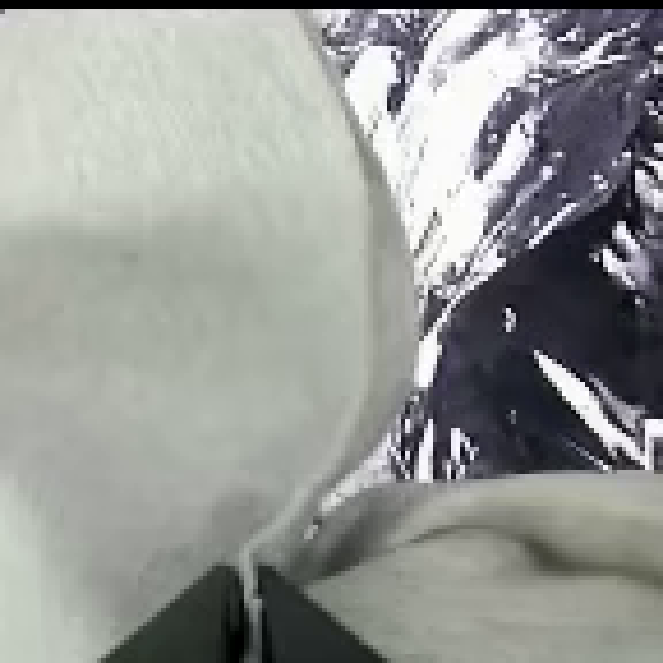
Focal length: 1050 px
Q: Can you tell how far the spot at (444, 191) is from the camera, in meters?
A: 0.265 meters
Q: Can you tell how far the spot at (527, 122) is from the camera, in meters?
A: 0.255 meters
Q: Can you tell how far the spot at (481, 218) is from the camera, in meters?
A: 0.261 meters
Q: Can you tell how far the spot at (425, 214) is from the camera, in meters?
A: 0.268 meters
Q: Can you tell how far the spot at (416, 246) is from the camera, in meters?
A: 0.269 meters
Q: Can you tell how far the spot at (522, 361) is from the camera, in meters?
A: 0.259 meters
